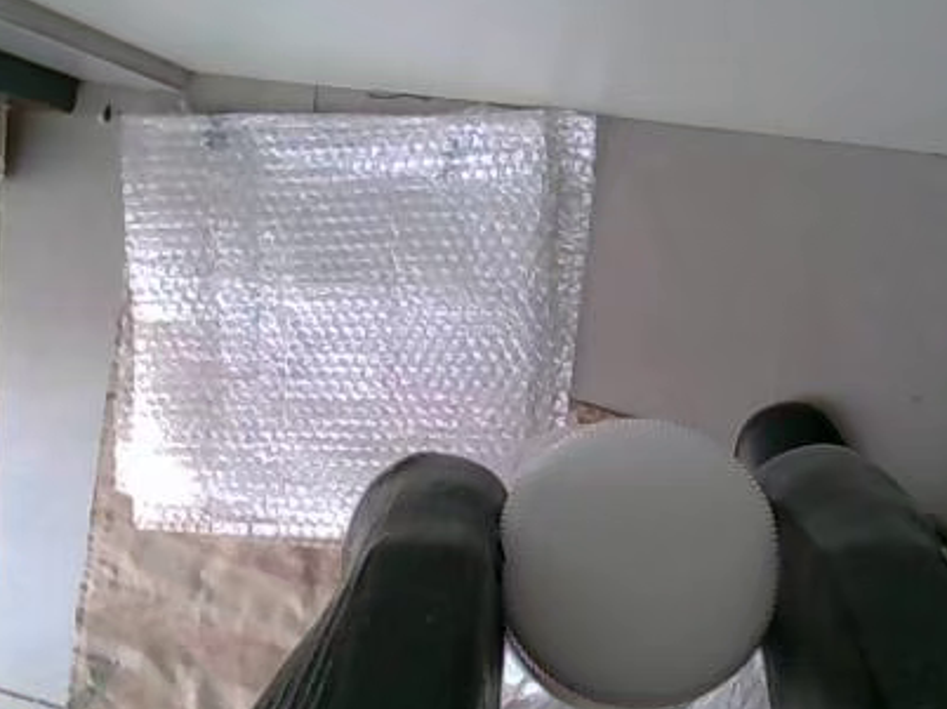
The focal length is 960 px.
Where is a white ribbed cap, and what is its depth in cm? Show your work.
Location: (639, 540)
Edges: (634, 420), (645, 707)
Span in the image = sqrt((645 - 634)**2 + (707 - 420)**2) = 287 px
Physical span ~ 2.6 cm
Depth = focal length * physical span / span in the image = 960 * 2.6 / 287 = 8.7 cm
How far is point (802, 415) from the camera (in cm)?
58.2
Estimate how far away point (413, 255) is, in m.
0.63
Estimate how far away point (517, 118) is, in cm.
59.6
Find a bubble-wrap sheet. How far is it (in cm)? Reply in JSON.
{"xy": [356, 286], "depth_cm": 63.7}
